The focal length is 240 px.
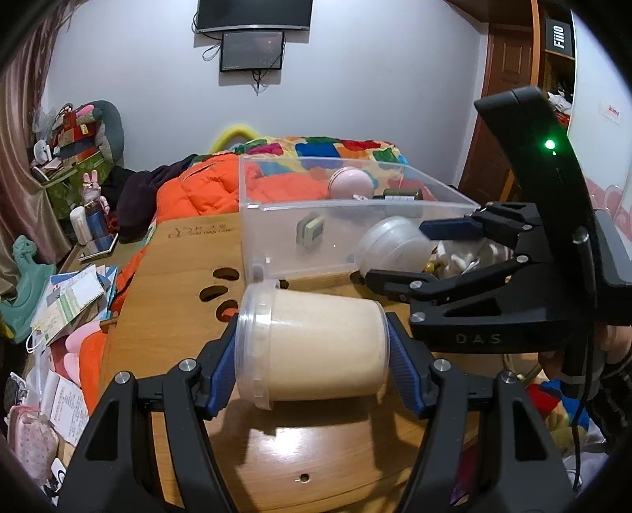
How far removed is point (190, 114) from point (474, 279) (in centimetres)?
179.0

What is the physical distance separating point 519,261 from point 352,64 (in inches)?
73.73

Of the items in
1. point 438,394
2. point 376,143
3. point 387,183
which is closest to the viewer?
point 438,394

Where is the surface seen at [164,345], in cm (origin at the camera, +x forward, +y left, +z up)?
(14.3, 11.1, -6.7)

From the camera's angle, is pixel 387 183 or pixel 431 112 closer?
pixel 387 183

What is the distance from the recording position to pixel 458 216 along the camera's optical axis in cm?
22.7

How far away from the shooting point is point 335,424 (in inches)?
4.52

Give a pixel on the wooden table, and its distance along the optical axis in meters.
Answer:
(182, 316), 0.169 meters

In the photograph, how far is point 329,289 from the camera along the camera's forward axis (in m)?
0.213

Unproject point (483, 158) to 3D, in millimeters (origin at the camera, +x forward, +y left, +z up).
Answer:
(1795, -1612, 928)

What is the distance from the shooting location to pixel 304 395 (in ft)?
0.303

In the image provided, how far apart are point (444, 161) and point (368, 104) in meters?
1.072

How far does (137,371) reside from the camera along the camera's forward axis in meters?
0.120

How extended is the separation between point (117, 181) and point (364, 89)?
1.716 metres

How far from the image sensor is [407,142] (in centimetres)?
188.0

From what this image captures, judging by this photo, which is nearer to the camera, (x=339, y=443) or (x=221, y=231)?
(x=339, y=443)

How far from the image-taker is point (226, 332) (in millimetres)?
93

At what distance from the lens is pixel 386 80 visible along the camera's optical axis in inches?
58.03
